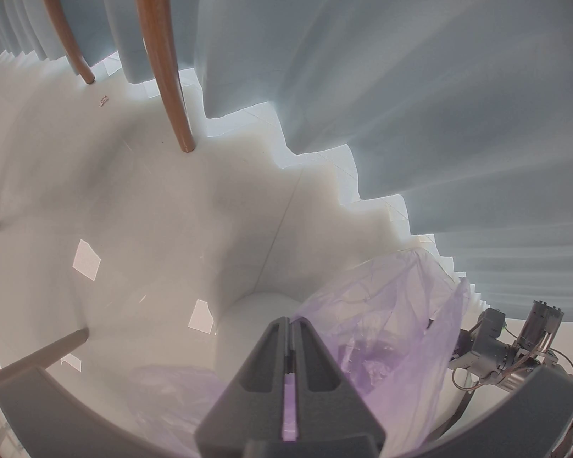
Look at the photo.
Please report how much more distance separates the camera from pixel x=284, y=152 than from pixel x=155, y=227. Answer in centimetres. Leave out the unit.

9.7

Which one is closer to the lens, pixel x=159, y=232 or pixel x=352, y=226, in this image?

pixel x=159, y=232

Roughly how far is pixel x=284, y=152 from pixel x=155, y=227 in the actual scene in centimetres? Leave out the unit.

29.4

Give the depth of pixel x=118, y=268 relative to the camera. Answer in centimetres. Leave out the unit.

24.9

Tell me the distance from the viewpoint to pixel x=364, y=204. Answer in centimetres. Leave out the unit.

44.8

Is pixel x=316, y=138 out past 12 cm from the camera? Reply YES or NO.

YES

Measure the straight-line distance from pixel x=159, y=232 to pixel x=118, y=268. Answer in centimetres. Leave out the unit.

10.1

